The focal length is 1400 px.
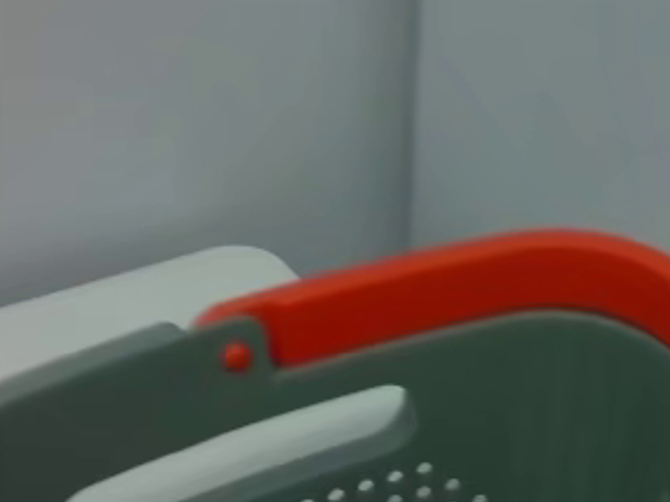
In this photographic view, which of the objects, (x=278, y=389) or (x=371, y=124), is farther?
(x=371, y=124)

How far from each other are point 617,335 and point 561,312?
0.060 ft

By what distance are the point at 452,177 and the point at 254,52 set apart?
0.121m

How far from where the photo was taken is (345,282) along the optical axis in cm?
40.1

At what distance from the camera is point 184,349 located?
378 millimetres

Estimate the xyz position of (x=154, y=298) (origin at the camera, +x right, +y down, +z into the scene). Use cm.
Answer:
(-9.1, 2.4, 72.4)

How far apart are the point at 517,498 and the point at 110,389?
152 millimetres

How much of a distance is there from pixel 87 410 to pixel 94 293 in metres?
0.365

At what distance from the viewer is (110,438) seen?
375 mm

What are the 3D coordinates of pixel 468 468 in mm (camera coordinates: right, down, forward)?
(42, 69, 442)

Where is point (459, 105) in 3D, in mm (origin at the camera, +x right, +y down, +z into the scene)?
(62, -73, 707)

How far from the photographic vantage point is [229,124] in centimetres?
75.5

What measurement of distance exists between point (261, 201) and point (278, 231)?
0.024 meters

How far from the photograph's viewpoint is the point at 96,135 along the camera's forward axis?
0.724 m

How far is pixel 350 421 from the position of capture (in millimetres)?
618

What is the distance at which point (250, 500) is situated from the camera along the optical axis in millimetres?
409

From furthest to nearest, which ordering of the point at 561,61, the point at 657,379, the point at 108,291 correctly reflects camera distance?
1. the point at 108,291
2. the point at 561,61
3. the point at 657,379

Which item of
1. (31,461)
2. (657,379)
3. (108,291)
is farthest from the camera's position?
(108,291)

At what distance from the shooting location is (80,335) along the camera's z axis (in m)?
0.696

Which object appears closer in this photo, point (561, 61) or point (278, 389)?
point (278, 389)

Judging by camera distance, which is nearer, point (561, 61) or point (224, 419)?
point (224, 419)

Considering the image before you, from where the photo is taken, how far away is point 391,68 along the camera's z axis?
0.785 meters

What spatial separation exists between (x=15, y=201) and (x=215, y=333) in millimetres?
365
